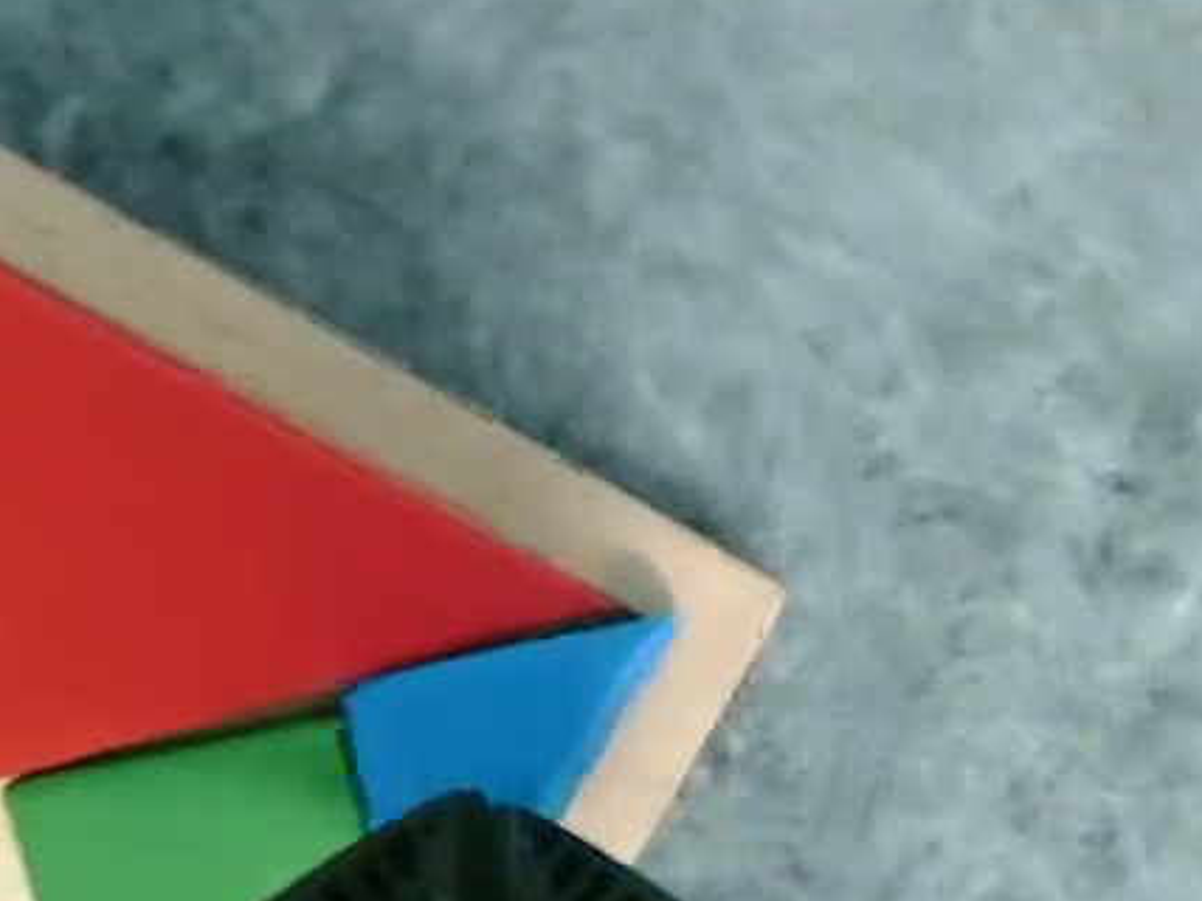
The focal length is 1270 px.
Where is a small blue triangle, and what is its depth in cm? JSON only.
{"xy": [510, 722], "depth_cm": 12.3}
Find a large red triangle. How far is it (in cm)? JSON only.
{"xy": [122, 558], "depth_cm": 12.2}
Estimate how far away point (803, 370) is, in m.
0.129
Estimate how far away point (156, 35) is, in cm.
12.5
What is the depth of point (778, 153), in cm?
12.6
